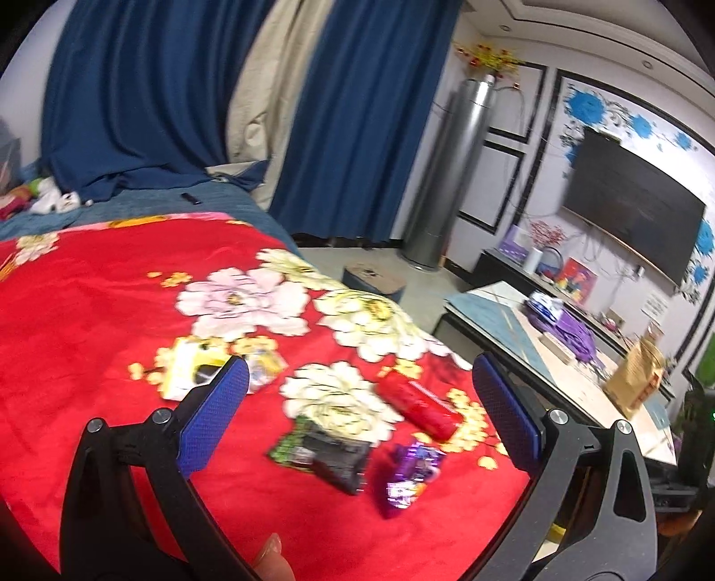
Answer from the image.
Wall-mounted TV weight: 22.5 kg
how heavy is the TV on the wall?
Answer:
22.5 kg
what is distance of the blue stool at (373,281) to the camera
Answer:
1.331 m
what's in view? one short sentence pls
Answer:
A bed with some snack packets and a red cylindrical item on it, curtains, a wall-mounted TV, a silver column and a cluttered table.
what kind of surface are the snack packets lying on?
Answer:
a red floral bedspread
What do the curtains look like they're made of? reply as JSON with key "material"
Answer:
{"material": "fabric"}
